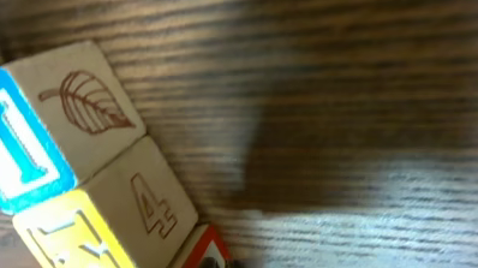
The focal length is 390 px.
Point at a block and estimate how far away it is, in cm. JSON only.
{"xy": [43, 121], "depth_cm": 8.3}
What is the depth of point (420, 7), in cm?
7.7
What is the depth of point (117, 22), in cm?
10.2
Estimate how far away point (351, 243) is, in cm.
10.3
